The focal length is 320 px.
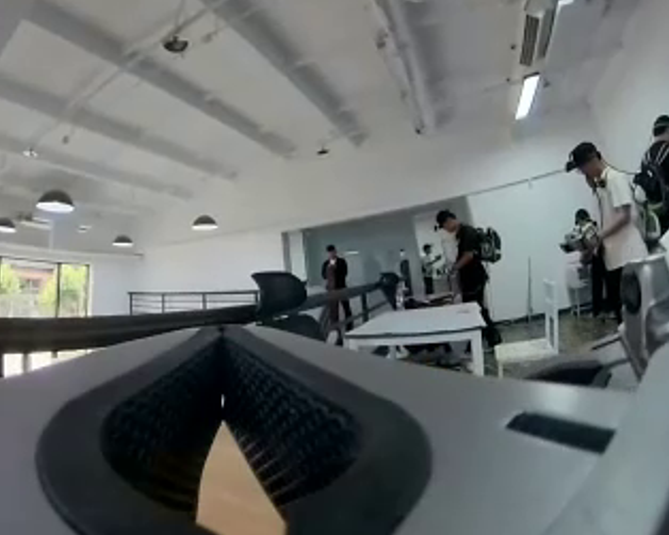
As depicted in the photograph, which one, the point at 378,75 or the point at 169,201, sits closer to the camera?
the point at 378,75

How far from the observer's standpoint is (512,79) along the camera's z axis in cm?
416.9

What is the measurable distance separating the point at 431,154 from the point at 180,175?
479.3 cm

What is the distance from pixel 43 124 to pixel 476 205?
6.973 metres

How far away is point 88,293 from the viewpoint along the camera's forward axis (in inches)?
208.93

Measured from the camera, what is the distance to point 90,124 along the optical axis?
3.340 m

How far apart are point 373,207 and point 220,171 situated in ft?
9.864

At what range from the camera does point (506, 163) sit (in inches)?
204.90

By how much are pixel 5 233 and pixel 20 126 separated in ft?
8.562

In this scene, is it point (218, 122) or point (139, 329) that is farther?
point (218, 122)

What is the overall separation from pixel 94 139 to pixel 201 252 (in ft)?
10.050

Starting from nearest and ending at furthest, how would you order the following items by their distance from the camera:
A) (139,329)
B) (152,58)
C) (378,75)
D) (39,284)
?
1. (139,329)
2. (152,58)
3. (378,75)
4. (39,284)

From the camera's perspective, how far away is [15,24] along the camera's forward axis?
591mm

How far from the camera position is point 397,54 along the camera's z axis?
10.224 feet

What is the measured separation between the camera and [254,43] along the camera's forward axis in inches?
106.26

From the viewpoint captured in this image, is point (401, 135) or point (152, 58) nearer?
point (152, 58)

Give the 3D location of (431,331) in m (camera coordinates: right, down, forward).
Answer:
(0.546, 0.364, 1.945)

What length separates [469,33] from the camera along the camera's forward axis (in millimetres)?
3140

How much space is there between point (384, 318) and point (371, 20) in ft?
9.002

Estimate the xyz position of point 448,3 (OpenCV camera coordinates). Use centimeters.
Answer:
(135.2, -246.5, 262.7)

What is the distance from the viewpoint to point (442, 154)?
214.01 inches

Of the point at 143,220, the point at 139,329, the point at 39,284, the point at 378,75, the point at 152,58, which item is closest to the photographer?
the point at 139,329

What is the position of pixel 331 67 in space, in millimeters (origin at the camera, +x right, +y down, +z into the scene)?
(98, -2464, 3602)
